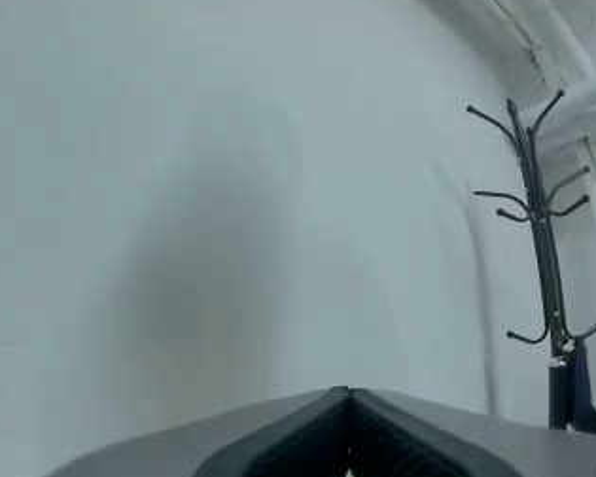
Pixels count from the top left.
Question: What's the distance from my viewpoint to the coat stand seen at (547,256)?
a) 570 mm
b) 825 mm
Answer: a) 570 mm

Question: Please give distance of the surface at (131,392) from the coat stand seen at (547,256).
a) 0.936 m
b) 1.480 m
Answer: a) 0.936 m

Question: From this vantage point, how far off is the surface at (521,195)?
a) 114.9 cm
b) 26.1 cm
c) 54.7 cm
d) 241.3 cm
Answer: a) 114.9 cm

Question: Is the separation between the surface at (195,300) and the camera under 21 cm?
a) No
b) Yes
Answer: a) No

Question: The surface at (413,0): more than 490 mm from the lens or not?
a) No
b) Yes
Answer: b) Yes

